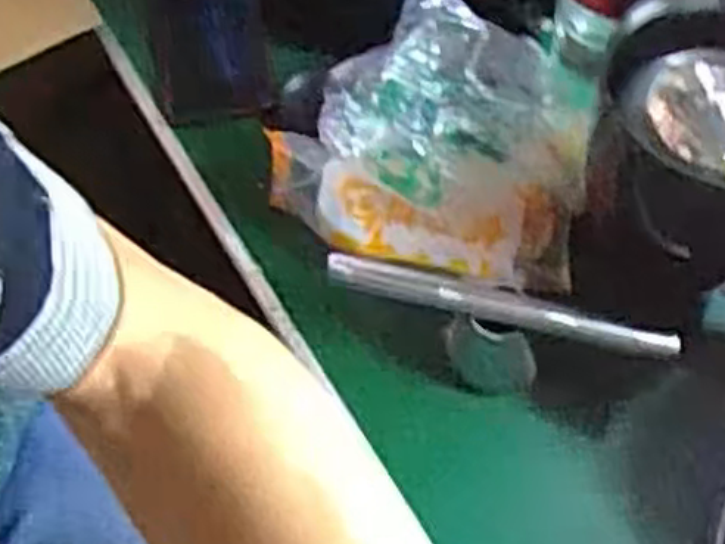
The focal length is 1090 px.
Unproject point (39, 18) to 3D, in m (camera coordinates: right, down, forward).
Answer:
(-0.241, -0.190, 0.813)

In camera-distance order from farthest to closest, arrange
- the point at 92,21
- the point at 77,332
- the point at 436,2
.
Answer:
the point at 92,21 > the point at 436,2 > the point at 77,332

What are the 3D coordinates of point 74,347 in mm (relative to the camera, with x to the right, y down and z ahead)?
(-84, 21, 328)

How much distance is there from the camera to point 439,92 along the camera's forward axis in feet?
1.993

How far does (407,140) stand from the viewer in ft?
1.920

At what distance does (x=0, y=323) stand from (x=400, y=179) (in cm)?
33.9

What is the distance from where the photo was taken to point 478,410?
0.659 m

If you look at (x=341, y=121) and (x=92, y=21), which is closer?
(x=341, y=121)

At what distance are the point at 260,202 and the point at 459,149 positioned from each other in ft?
0.583

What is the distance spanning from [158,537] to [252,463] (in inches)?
2.12

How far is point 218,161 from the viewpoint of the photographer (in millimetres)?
763

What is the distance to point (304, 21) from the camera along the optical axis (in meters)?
0.964

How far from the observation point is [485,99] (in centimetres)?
61.8

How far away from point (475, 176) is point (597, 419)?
6.42 inches

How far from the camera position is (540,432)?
25.70 inches

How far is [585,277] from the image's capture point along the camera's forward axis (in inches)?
27.04

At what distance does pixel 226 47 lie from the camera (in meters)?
0.999

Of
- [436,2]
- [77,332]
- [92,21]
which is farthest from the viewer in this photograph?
[92,21]

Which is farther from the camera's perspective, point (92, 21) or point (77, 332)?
point (92, 21)

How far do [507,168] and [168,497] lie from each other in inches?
13.65

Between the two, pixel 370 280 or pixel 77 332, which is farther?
pixel 370 280

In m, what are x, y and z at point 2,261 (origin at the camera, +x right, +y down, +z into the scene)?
(-0.094, -0.003, 0.293)
